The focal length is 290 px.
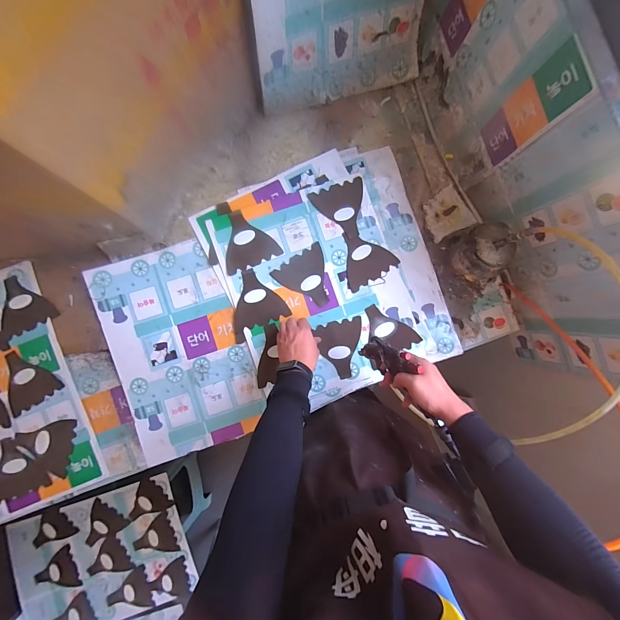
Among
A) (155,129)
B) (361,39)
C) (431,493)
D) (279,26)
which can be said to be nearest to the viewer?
(431,493)

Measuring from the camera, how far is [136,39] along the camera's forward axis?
38.4 centimetres

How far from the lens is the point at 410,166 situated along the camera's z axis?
0.696 m

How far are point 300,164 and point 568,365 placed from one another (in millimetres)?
707

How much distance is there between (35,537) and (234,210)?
3.964 feet

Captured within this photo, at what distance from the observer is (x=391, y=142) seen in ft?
2.293

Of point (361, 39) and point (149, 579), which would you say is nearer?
point (361, 39)

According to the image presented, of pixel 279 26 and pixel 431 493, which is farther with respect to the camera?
pixel 279 26

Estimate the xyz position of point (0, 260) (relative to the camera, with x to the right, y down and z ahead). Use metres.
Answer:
(-0.716, -0.115, 0.678)

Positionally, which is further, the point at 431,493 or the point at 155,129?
the point at 155,129

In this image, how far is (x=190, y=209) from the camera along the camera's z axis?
0.662 metres

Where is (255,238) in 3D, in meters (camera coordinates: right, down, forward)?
(-0.124, -0.163, 0.665)

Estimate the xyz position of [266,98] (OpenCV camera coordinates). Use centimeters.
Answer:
(-9.6, -46.5, 64.4)

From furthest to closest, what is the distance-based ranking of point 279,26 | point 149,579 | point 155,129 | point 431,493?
point 149,579 → point 279,26 → point 155,129 → point 431,493

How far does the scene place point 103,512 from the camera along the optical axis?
3.040ft

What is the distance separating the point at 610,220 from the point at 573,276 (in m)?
0.111

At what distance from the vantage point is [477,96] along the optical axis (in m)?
0.590

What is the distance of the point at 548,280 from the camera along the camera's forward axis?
0.576 metres

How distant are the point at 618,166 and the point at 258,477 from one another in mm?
650

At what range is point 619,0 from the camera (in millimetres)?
353

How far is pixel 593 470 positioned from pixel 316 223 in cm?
73.4

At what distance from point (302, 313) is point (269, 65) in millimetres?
508

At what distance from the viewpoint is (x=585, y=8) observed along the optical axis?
0.388m
